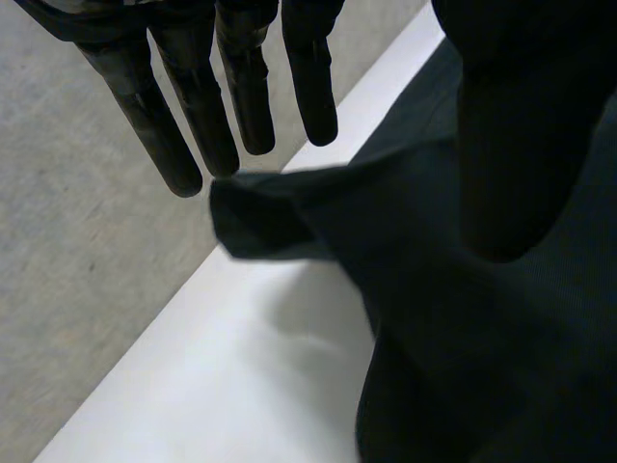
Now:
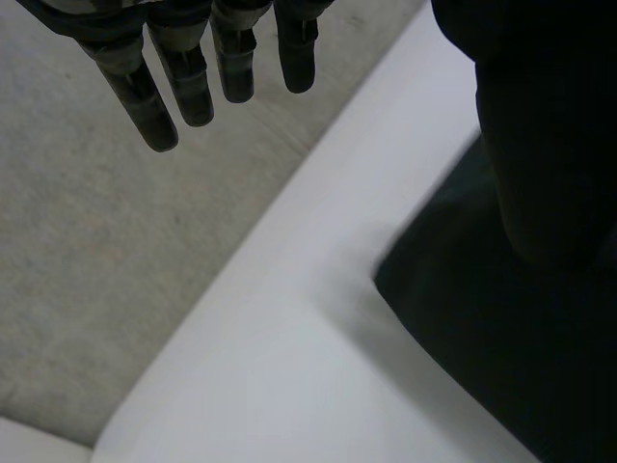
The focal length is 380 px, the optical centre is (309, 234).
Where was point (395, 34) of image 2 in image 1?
[343, 95]
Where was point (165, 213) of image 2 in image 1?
[77, 257]
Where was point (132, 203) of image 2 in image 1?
[34, 241]
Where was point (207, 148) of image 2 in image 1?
[139, 184]
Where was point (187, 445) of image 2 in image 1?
out of view
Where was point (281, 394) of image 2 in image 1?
out of view
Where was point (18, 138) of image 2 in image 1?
out of view
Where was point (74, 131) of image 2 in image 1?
out of view
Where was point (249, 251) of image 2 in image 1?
[181, 306]
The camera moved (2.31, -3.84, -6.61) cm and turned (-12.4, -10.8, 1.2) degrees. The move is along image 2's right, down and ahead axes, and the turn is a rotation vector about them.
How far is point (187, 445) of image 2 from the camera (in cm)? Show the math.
Same point in image 1: out of view, so can't triangulate
Depth: about 34.5 cm
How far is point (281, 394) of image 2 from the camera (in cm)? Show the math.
Same point in image 1: out of view, so can't triangulate
Depth: about 28.8 cm
